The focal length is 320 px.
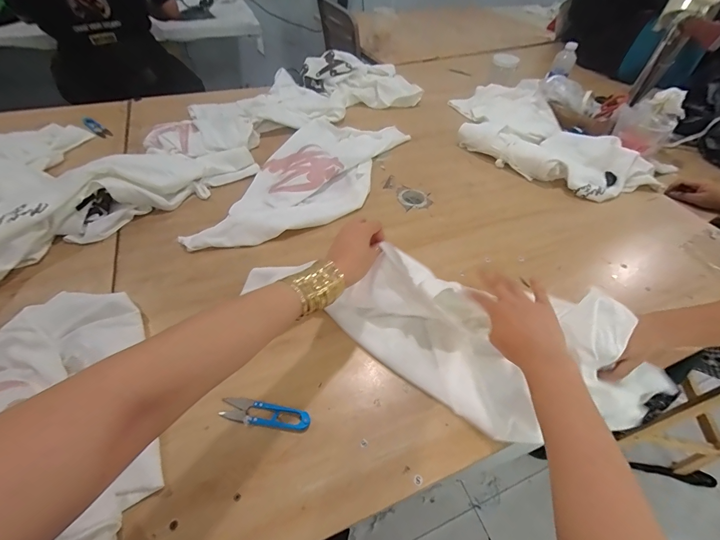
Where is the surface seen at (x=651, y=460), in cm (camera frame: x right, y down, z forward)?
(102.7, 67.0, 114.0)

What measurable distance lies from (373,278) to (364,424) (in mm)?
206

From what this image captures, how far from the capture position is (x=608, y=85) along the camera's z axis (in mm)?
1377

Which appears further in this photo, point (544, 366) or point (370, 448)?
point (370, 448)

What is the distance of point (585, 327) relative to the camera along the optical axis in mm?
438

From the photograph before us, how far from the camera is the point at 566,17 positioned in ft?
5.153

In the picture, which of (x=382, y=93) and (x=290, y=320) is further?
(x=382, y=93)

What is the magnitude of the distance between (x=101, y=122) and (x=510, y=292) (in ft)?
3.783

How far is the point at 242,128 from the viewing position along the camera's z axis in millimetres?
778

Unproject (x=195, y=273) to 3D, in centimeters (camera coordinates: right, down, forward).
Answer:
(-29.1, 0.6, 57.4)

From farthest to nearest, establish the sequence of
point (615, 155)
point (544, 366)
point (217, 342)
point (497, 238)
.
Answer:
point (615, 155), point (497, 238), point (544, 366), point (217, 342)

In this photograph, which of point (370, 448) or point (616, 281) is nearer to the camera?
point (370, 448)

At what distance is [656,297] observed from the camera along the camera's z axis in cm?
58.5

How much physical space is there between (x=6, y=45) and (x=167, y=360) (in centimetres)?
218.8

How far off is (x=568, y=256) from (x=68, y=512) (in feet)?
2.480

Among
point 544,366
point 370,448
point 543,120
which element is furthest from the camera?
point 543,120

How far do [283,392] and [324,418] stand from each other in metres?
0.068

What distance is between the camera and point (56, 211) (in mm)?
582

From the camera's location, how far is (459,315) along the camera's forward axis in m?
0.525

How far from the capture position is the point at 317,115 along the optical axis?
89.9cm

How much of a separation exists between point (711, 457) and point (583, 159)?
100.3 centimetres

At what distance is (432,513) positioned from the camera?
100.2cm

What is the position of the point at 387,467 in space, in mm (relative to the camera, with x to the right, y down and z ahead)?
(33, 240, 395)
